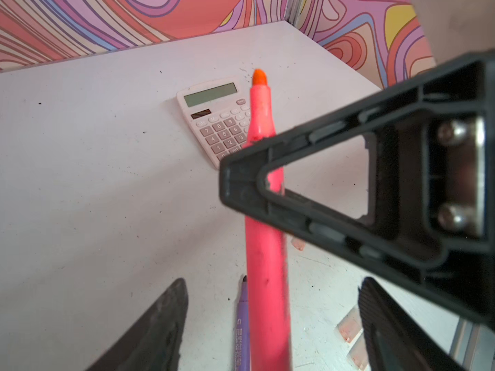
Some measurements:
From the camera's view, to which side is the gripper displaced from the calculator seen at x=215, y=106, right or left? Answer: Right
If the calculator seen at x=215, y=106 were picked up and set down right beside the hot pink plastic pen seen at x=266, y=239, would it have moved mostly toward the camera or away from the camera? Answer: Toward the camera
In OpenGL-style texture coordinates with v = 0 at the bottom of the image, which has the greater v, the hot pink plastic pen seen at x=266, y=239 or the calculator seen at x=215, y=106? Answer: The calculator
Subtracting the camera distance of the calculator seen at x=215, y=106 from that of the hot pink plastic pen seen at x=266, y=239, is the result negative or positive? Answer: Negative
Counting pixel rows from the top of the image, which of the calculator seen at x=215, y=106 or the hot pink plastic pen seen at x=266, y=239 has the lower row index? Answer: The calculator
